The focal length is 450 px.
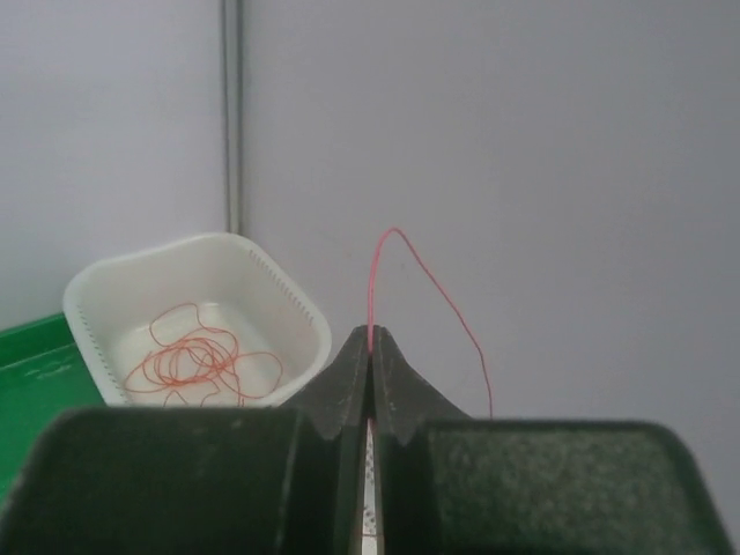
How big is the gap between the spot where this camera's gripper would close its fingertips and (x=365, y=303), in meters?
0.422

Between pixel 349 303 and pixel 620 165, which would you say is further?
pixel 349 303

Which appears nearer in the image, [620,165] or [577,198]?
[620,165]

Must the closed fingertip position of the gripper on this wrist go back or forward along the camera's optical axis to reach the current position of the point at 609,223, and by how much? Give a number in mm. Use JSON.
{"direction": "forward", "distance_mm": 160}

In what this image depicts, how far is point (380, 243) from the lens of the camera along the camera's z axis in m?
0.485

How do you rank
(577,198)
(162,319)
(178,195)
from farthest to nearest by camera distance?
(162,319), (178,195), (577,198)

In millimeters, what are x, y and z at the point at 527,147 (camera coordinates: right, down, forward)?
(118, -103, 340)

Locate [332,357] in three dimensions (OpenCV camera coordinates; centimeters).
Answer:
(-5.6, 10.7, 65.2)

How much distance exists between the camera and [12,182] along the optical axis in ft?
1.814

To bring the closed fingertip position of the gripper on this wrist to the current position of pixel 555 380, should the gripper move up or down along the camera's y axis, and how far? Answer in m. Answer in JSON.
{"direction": "down", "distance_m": 0.065}

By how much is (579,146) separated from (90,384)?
2.359ft

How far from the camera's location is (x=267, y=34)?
22.00 inches

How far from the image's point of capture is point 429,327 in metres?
0.488

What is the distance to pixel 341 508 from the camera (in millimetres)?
59

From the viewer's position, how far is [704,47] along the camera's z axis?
244mm

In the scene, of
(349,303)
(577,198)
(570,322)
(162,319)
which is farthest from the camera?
(162,319)

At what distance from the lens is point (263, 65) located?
58.8 cm

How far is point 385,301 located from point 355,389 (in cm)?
44.6

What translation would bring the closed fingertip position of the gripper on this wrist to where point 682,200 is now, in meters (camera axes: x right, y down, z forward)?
(0.191, -0.068, 0.122)

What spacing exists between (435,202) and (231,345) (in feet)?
1.607

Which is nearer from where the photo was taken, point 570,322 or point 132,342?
point 570,322

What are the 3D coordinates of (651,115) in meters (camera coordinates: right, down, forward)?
(0.170, -0.103, 0.272)

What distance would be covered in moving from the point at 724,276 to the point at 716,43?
0.130 metres

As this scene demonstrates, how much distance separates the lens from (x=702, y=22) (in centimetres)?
24.2

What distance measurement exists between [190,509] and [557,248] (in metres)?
0.354

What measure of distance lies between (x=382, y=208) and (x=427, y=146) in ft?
0.314

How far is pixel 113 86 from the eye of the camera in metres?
0.558
